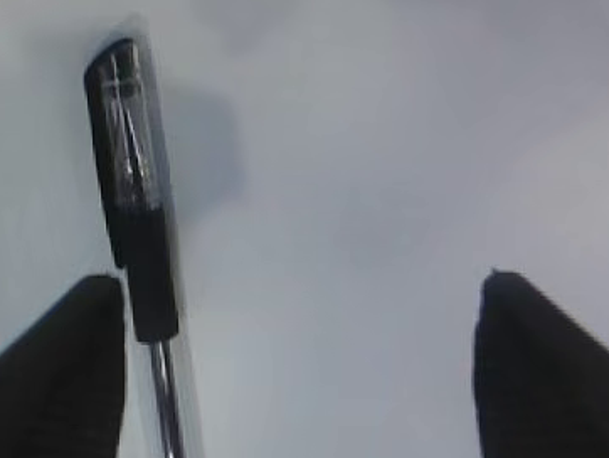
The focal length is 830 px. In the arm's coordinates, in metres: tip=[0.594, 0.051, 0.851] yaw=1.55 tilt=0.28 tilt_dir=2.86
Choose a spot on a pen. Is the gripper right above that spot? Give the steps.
Pen: pixel (128, 147)
Going straight down, the gripper lands at: (272, 217)
Offset right in the image ≈ -0.032 m
Offset up in the image ≈ 0.018 m
Image right, in the arm's axes = (cos(yaw), sin(yaw)) = (cos(1.55), sin(1.55)) = (0.021, 1.000)
Image up, in the arm's axes = (-sin(yaw), cos(yaw)) = (-1.000, 0.021)
Move = offset right × image right + offset up × image up = -0.032 × (0.021, 1.000) + 0.018 × (-1.000, 0.021) = (-0.019, -0.032) m
New position = tip + move = (0.594, 0.051) + (-0.019, -0.032) = (0.575, 0.019) m
Length of the move = √((-0.019)² + (-0.032)²) = 0.037 m
Lined up (within 0.02 m)? 0.037 ≥ 0.02, so no
